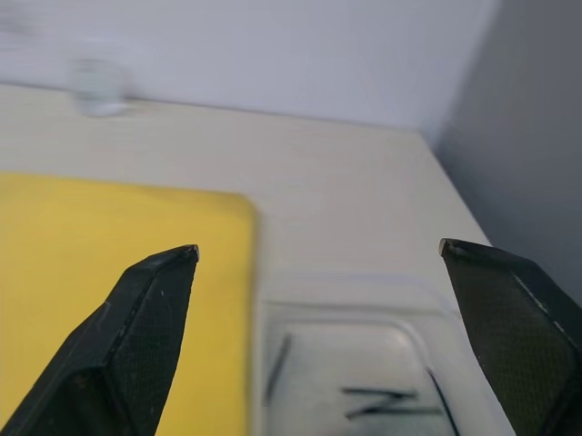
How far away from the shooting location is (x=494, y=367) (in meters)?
0.079

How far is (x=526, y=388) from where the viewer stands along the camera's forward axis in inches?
2.70

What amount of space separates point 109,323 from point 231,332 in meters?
0.213

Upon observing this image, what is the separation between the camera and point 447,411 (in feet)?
0.809

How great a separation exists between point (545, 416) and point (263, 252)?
0.299 m

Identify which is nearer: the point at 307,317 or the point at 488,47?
the point at 307,317

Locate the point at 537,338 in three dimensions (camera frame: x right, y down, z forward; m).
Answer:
(0.046, 0.023, 0.065)

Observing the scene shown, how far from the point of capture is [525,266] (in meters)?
0.074

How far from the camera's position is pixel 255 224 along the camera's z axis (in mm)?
376

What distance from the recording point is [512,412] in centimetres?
7.3

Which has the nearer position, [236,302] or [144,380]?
[144,380]

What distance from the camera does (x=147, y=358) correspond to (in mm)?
70

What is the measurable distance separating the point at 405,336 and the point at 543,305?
0.810 feet

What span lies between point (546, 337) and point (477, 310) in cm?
2.2

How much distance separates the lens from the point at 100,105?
0.519m

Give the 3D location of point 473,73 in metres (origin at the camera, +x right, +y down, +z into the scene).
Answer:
(0.300, -0.231, 0.574)

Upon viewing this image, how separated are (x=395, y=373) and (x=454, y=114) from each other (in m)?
0.504

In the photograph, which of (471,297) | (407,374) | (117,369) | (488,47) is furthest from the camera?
(488,47)

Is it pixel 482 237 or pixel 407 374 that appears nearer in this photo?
pixel 407 374

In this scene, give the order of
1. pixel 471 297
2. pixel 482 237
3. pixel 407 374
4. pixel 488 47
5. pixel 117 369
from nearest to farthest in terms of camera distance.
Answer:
pixel 117 369
pixel 471 297
pixel 407 374
pixel 482 237
pixel 488 47

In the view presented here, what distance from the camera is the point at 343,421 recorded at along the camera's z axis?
0.758 ft

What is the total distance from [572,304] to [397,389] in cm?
22.1

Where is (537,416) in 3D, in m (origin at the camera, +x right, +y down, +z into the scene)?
(0.047, 0.038, 0.066)
